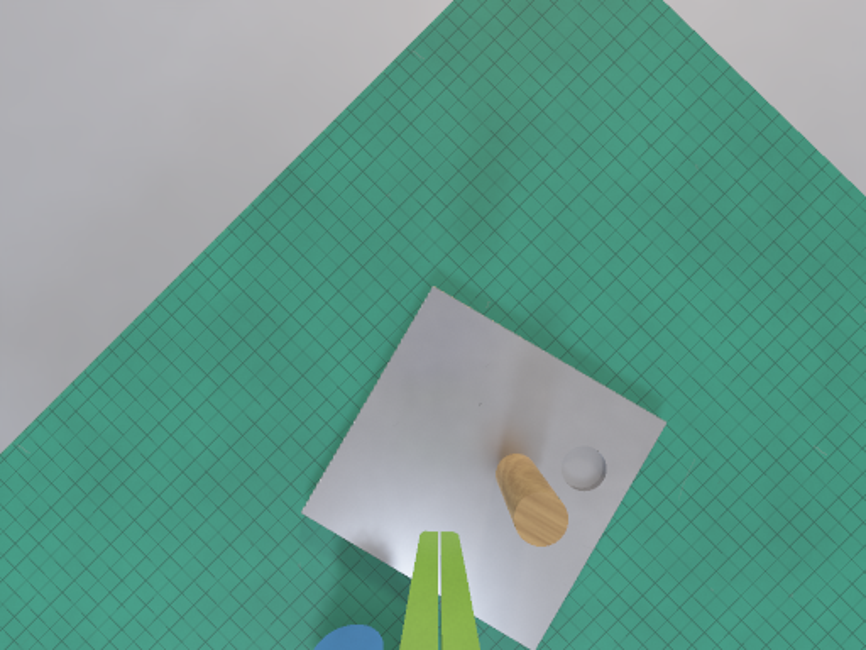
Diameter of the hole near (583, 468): 0.8 in
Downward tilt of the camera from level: 89°
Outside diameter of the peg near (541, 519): 0.8 in
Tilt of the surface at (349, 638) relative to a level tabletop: 90°
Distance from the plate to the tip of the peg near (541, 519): 1.7 in
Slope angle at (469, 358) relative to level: 0°
